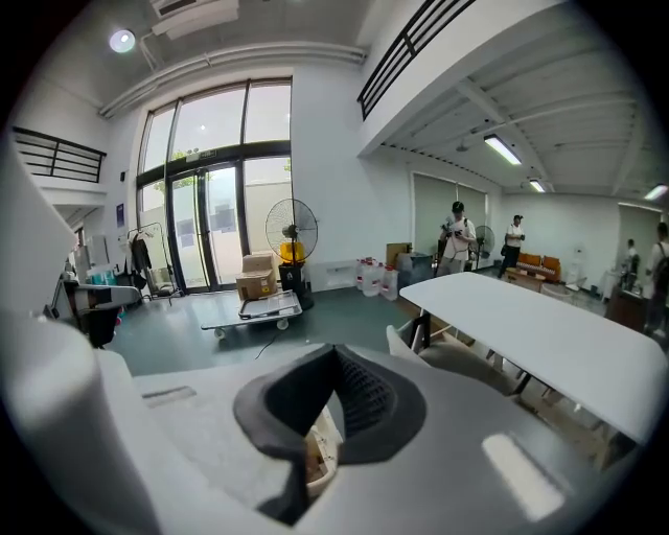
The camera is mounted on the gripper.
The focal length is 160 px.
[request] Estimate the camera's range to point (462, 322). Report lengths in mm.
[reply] 432 millimeters
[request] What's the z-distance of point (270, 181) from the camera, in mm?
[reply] 2726 millimeters
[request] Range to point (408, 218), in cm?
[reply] 324.5 centimeters
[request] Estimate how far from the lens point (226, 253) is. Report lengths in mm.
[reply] 2789 millimeters
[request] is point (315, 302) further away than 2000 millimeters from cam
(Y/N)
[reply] Y
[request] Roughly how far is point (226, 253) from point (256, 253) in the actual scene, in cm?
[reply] 62.9 centimeters
